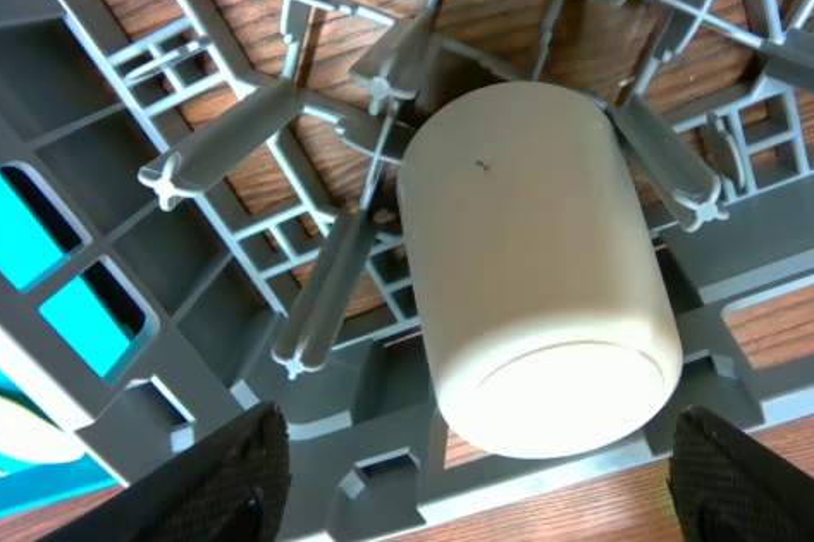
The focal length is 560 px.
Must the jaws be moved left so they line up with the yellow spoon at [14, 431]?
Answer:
yes
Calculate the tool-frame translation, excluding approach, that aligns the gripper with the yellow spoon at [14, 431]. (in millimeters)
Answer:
Go 228 millimeters left and 131 millimeters down.
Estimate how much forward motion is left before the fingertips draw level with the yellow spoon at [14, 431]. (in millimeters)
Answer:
Still 132 millimeters.
